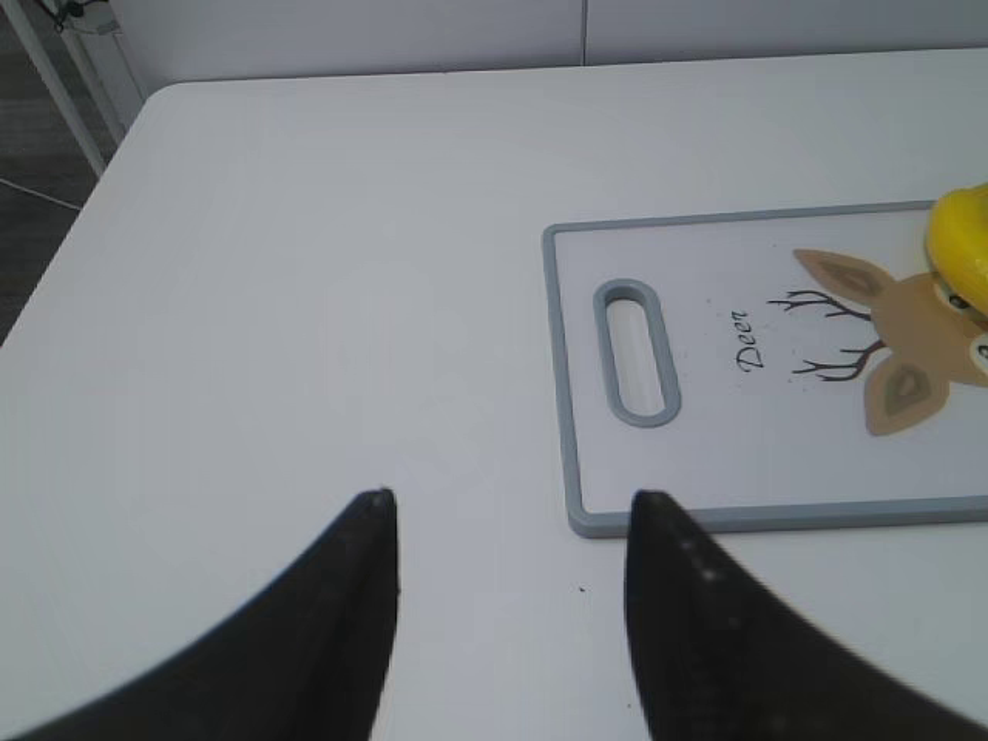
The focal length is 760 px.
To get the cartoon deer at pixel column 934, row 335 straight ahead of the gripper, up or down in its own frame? down
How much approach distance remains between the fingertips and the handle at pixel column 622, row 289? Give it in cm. 35.9cm
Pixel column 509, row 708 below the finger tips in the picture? yes
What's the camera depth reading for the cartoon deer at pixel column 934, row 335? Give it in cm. 43.7cm
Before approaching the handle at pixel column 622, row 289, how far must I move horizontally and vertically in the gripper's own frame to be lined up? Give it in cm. 7.4cm to the right / 6.1cm down
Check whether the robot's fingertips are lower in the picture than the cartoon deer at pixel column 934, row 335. yes
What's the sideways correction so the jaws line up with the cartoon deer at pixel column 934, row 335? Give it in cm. 24.6cm to the right
